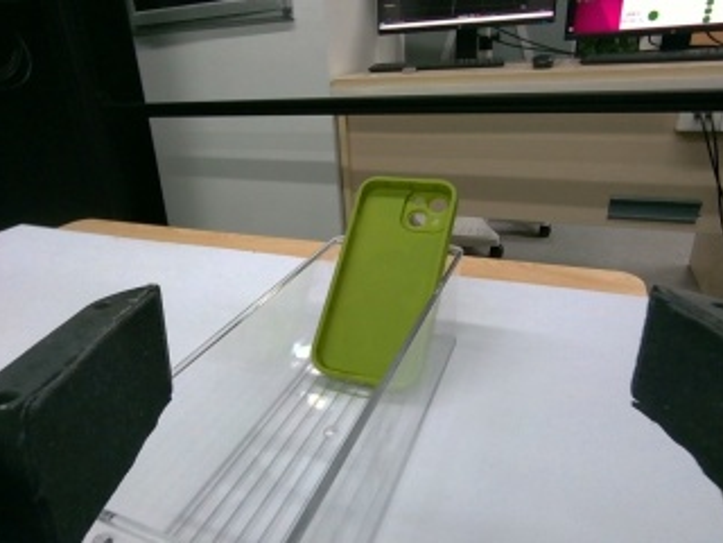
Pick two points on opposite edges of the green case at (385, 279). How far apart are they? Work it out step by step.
Actual size ≈ 15.3 cm
Endpoints: (353, 380), (417, 180)
Apparent size = √((417 − 353)² + (380 − 180)²) = 210 px
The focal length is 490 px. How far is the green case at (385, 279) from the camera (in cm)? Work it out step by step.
Distance = focal length × actual size / apparent size = 490 × 15.3 / 210 = 35.7 cm
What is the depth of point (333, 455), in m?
0.268
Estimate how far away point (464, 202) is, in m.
1.507
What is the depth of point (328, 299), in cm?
34.2
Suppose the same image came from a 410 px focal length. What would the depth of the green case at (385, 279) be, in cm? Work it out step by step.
Distance = focal length × actual size / apparent size = 410 × 15.3 / 210 = 29.9 cm
